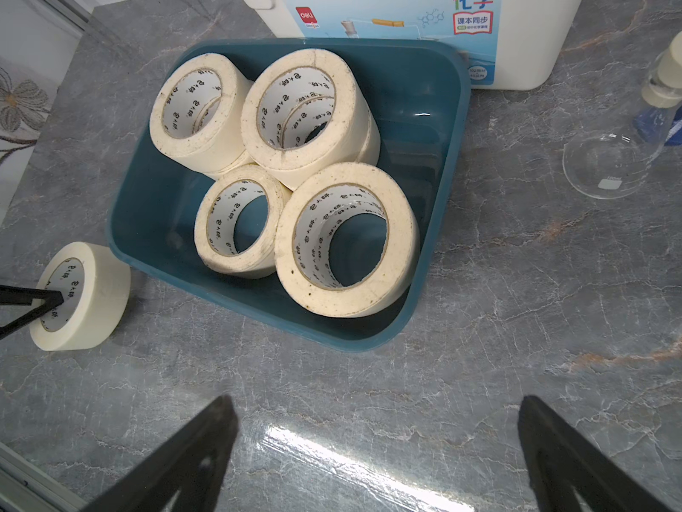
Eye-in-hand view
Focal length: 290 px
The lateral offset of the roll located at (352, 189) from the gripper fingertips is 0.7 inches to the left.
Counting only the direction the gripper points, the roll located at (352, 189) is ahead of the jaw tips by 6.6 inches.
To bring the jaws onto the roll located at (352, 189) vertically in the wrist view, the gripper should travel 0.9 inches up.
